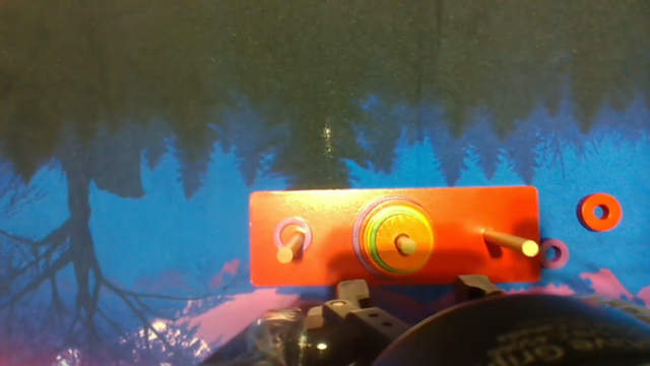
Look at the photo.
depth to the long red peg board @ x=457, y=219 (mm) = 287
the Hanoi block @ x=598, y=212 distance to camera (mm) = 296
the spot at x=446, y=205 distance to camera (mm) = 288
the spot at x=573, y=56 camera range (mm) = 298
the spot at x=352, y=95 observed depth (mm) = 298
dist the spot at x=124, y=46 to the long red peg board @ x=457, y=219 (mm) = 240
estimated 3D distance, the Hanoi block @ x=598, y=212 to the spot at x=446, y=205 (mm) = 100
